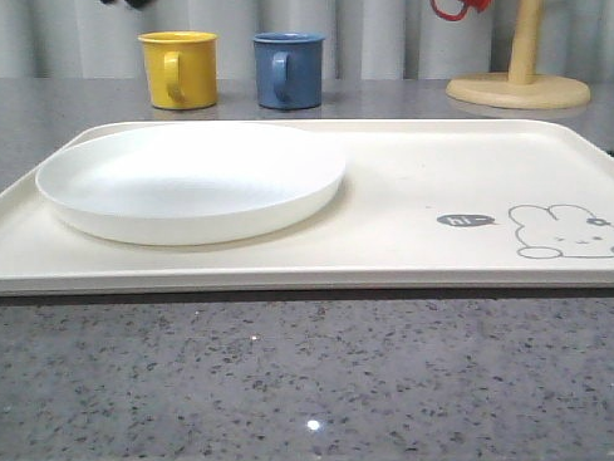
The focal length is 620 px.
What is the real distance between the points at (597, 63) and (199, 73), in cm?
54.0
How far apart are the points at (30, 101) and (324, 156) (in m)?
0.547
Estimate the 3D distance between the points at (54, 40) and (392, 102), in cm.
45.8
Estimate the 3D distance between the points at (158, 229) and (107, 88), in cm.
55.2
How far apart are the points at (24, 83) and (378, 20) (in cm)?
45.2
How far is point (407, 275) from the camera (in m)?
0.266
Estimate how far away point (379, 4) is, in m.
0.739
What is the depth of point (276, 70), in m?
0.578
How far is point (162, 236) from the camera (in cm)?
30.3
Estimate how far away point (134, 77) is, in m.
0.776
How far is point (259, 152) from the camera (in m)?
0.458
